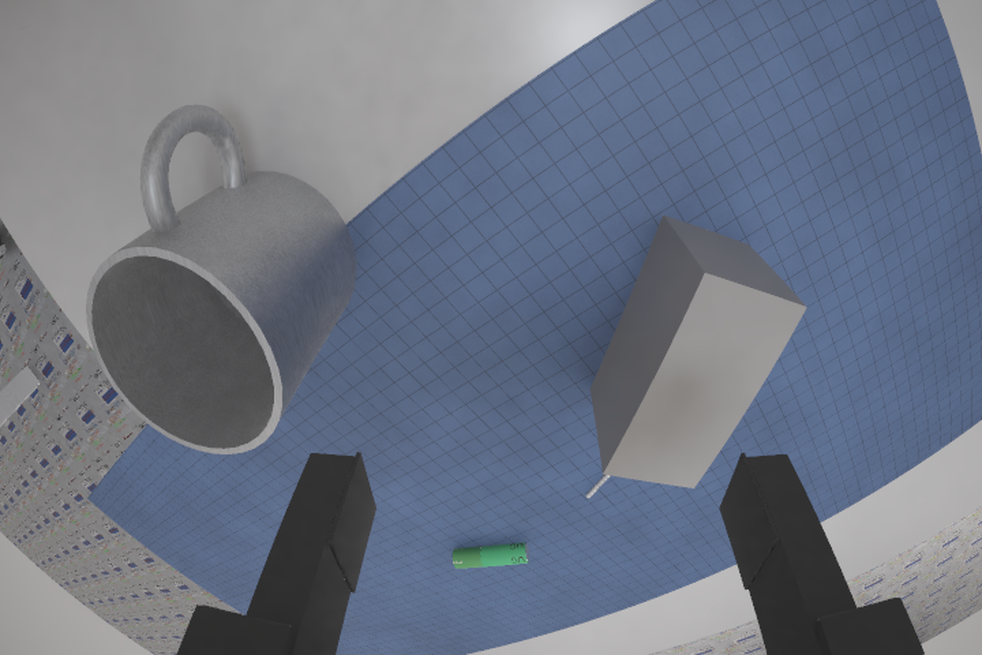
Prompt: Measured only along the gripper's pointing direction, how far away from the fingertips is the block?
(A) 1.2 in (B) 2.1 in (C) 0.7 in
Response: (B)

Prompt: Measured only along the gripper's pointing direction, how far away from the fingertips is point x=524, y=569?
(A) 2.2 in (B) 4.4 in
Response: (B)

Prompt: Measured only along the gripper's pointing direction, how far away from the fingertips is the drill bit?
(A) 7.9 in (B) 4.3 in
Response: (B)

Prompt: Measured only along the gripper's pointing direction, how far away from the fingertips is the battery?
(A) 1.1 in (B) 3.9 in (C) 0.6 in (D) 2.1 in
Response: (B)

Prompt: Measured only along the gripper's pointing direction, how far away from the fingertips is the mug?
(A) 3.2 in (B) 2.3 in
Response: (A)

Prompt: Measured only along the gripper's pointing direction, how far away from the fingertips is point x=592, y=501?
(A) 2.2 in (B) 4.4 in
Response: (B)

